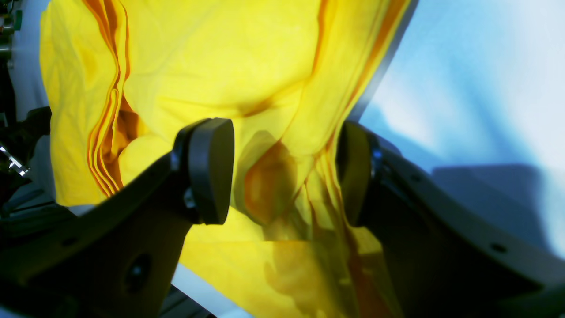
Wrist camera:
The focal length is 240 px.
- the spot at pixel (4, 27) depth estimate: 0.409 m
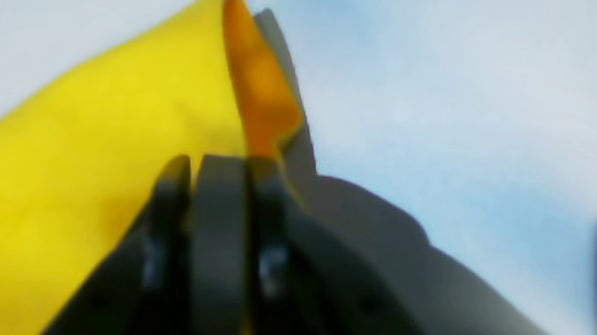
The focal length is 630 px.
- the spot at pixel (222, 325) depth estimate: 0.087 m
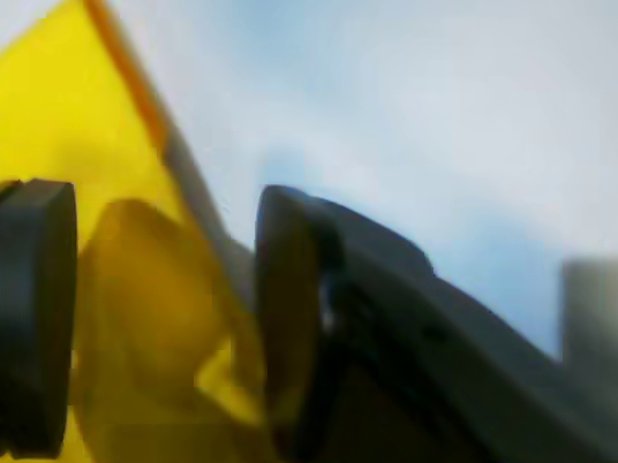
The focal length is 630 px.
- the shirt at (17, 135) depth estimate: 0.138 m
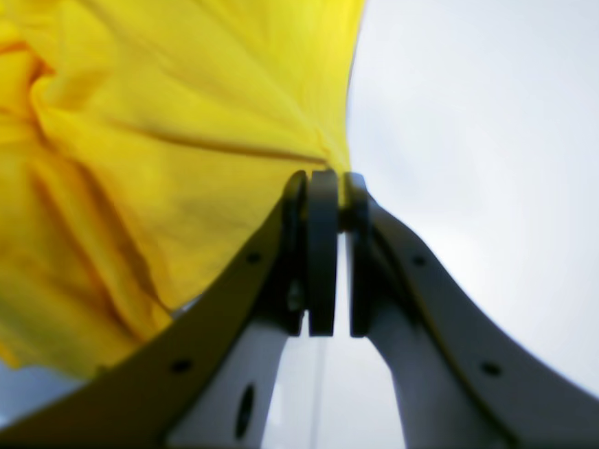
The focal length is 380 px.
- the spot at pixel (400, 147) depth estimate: 0.168 m
